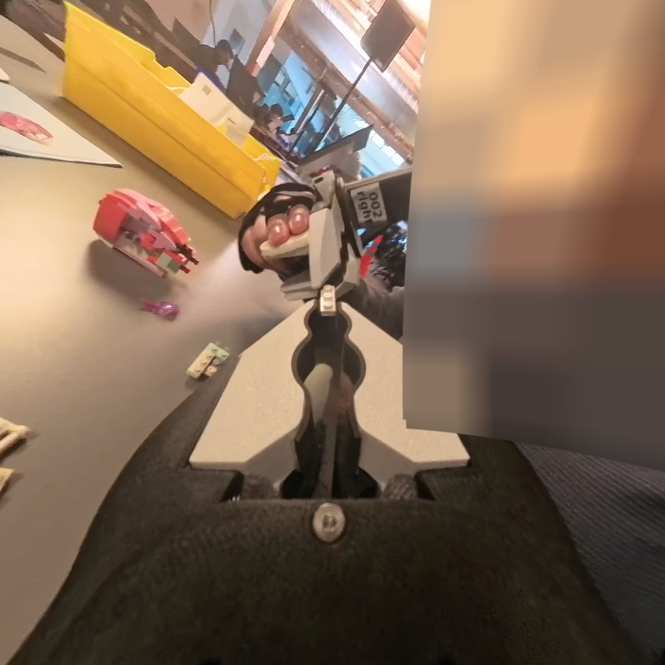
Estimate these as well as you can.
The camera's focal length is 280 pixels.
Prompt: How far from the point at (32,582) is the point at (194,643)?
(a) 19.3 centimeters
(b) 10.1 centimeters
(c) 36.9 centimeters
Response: (b) 10.1 centimeters

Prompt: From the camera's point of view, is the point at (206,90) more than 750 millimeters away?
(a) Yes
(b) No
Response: (b) No

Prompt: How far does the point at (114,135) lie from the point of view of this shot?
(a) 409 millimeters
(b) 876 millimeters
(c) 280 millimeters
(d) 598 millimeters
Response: (a) 409 millimeters

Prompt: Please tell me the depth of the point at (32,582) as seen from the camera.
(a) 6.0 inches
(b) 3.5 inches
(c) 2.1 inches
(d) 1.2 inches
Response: (b) 3.5 inches

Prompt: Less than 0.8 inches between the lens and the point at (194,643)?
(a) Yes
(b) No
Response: (b) No

